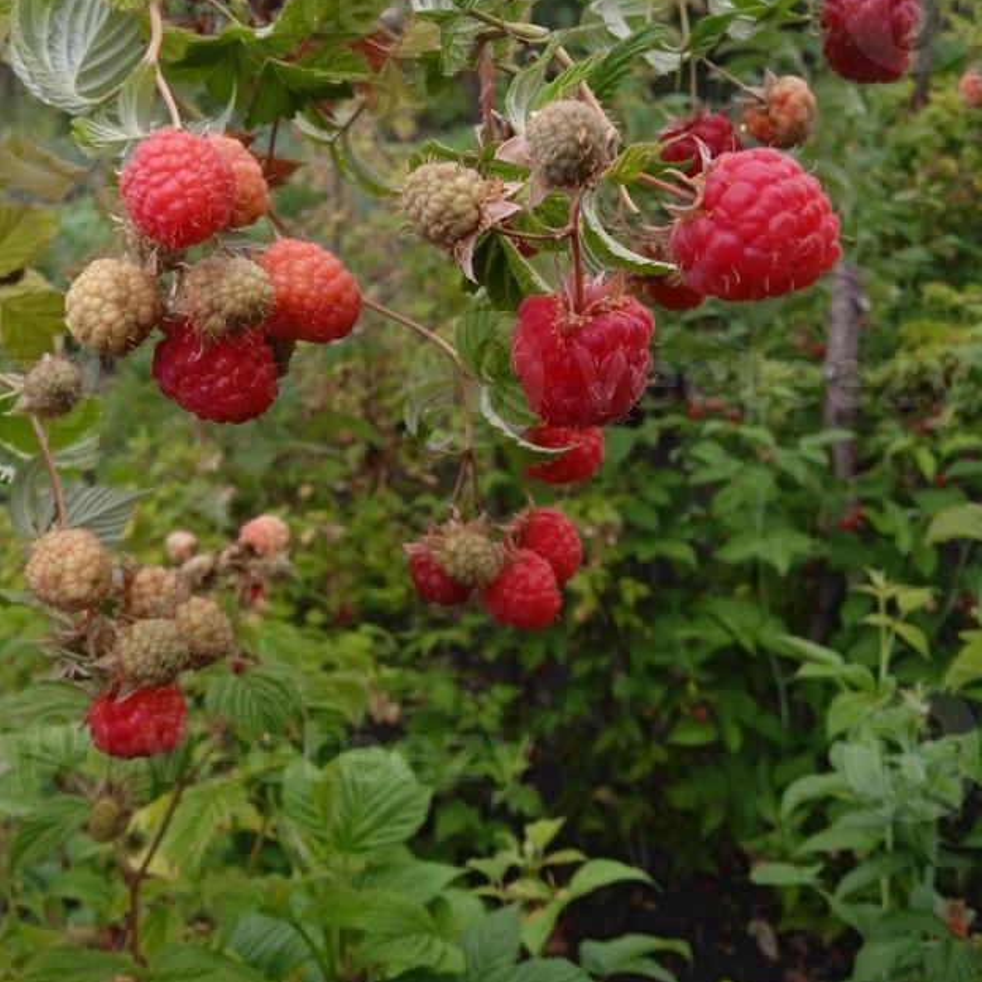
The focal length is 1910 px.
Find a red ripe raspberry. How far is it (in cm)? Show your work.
Location: (757, 229)
Opposite edges: (676, 261), (828, 201)
Apparent size = √((828 - 676)² + (261 - 201)²) = 163 px
Actual size ≈ 2.2 cm
Distance from the camera = focal length × actual size / apparent size = 1910 × 2.2 / 163 = 25.8 cm
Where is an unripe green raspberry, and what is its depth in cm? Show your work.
Location: (112, 307)
Opposite edges: (81, 343), (144, 269)
Apparent size = √((144 - 81)² + (343 - 269)²) = 97 px
Actual size ≈ 1.4 cm
Distance from the camera = focal length × actual size / apparent size = 1910 × 1.4 / 97 = 27.6 cm
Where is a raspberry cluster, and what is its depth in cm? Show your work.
Location: (207, 292)
Opposite edges: (141, 144), (270, 406)
Apparent size = √((270 - 141)² + (406 - 144)²) = 292 px
Actual size ≈ 4.2 cm
Distance from the camera = focal length × actual size / apparent size = 1910 × 4.2 / 292 = 27.5 cm
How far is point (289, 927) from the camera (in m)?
0.466
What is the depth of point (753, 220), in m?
0.253
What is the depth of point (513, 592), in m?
0.343
